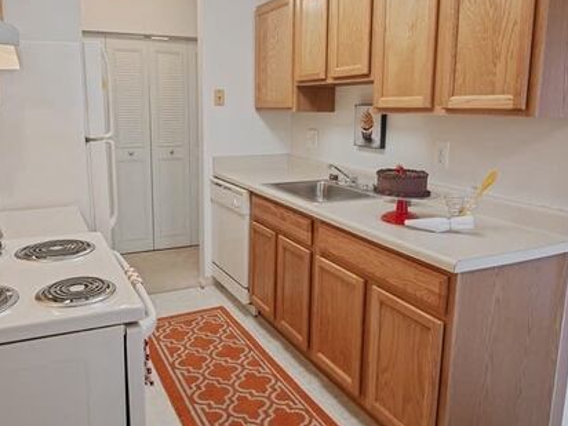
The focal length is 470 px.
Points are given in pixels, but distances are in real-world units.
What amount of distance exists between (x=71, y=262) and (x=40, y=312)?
395 mm

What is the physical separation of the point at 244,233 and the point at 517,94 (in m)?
1.82

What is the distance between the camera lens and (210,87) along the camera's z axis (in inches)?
131

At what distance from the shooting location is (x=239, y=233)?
3.13 m

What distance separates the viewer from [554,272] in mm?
1814

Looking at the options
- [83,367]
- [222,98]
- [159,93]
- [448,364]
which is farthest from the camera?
[159,93]

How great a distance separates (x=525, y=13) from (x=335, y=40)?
44.9 inches

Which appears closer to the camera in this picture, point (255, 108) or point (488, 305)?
point (488, 305)

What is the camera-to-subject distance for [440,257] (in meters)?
1.59

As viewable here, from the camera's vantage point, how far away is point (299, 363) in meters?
2.59

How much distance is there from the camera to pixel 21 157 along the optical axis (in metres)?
2.25

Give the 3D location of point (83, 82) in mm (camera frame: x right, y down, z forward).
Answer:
(-1049, -684, 2351)

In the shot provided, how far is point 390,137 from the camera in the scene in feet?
9.06

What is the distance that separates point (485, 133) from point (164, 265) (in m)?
2.82

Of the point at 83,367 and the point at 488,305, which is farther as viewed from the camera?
the point at 488,305

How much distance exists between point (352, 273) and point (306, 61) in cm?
145

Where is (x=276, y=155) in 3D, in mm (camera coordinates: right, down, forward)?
(-66, -455, 3663)

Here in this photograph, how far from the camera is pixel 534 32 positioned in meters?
1.63

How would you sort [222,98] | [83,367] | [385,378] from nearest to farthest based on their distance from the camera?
[83,367] → [385,378] → [222,98]

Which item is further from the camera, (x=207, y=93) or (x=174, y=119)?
(x=174, y=119)

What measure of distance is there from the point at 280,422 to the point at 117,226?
9.00 feet

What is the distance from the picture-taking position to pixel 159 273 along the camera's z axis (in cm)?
386

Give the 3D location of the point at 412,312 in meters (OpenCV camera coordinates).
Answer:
(0.46, 0.35, 1.75)
